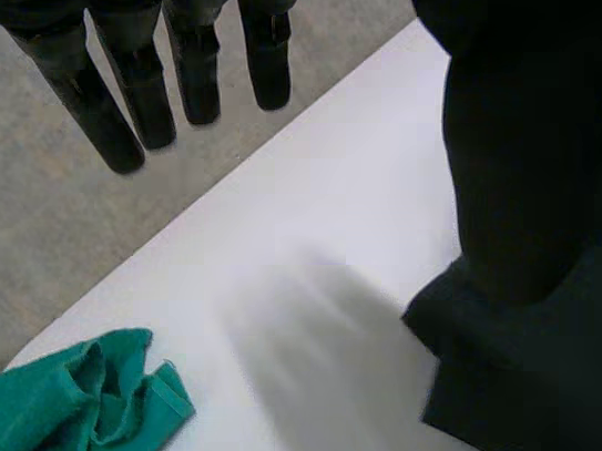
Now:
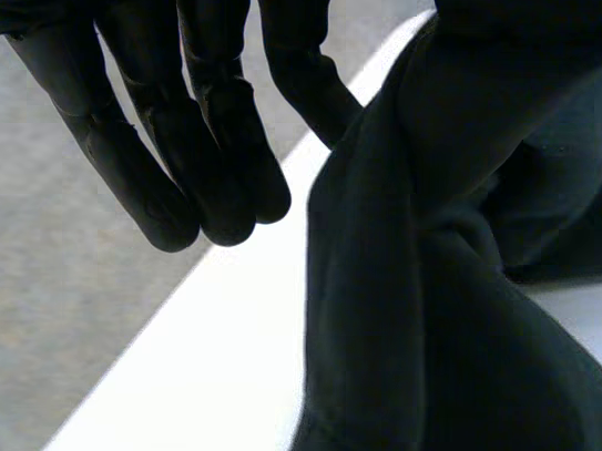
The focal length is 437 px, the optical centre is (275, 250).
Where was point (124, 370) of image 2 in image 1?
[177, 232]
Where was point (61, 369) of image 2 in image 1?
[108, 217]
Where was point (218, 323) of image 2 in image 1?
[302, 189]
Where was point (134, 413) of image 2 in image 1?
[177, 279]
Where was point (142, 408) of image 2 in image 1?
[187, 275]
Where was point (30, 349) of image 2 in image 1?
[75, 184]
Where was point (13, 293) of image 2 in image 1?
[63, 110]
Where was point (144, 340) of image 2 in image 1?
[206, 203]
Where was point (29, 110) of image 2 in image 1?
out of view
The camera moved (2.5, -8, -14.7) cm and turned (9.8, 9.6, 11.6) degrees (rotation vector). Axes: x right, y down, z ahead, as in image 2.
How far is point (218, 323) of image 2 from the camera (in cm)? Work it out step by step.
Match in image 1: (302, 189)
Lens distortion: small
With the camera's turn undone = (302, 189) rotated by (-9.8, -9.6, -11.6) degrees = (224, 267)
Disparity in y = 267 - 323 = -56 px
Pixels from centre = 267 - 250 = 17 px
Depth = (focal length * move down - pixels from centre * move ahead) / disparity = (437 * (-8) - 17 * (-14.7)) / (-56) = (-3496 - (-249.9)) / (-56) = -3246.1 / (-56) = 58.0 cm
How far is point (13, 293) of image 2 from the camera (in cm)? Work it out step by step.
Match in image 1: (63, 110)
Lens distortion: small
With the camera's turn undone = (63, 110) rotated by (-9.8, -9.6, -11.6) degrees = (-46, 234)
Disparity in x = -46 - 13 = -59 px
Pixels from centre = -46 - 275 = -321 px
Depth = (focal length * move right - pixels from centre * move ahead) / disparity = (437 * 2.5 - (-321) * (-14.7)) / (-59) = (1092.5 - 4718.7) / (-59) = -3626.2 / (-59) = 61.5 cm
